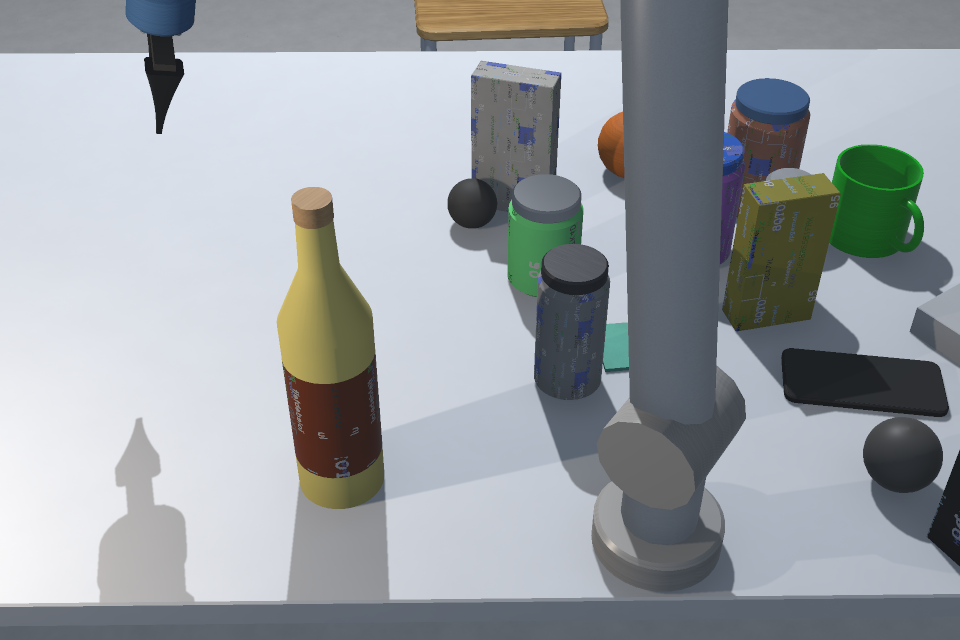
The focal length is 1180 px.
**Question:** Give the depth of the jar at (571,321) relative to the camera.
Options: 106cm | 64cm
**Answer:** 106cm

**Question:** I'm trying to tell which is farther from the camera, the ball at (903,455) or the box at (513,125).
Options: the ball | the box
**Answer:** the box

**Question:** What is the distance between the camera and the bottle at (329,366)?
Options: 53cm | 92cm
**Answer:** 92cm

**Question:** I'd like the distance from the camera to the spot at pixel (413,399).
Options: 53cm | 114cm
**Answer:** 114cm

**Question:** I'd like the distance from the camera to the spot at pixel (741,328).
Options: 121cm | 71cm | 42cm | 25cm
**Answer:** 121cm

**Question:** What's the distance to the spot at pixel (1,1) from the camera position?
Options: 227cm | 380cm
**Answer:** 380cm

